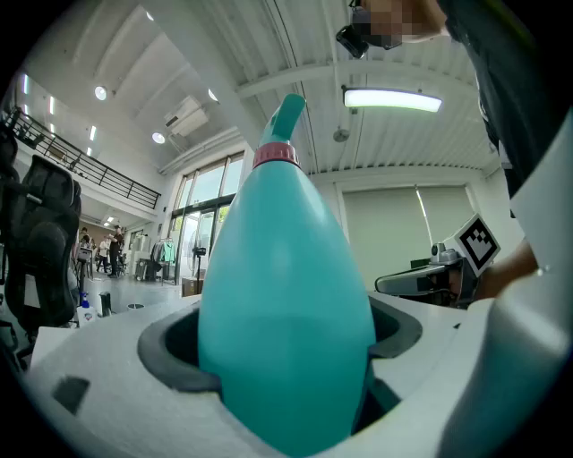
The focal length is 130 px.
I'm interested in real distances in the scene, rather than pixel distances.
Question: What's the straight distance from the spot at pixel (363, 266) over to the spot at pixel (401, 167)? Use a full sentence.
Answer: A straight line from the spot at pixel (363, 266) to the spot at pixel (401, 167) would be 2.11m long.

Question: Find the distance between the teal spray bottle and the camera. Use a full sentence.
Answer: The estimated depth of the teal spray bottle from the camera is 0.04m.

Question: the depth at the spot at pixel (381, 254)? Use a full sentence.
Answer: Along the camera's viewing axis, the spot at pixel (381, 254) is 2.16m out.

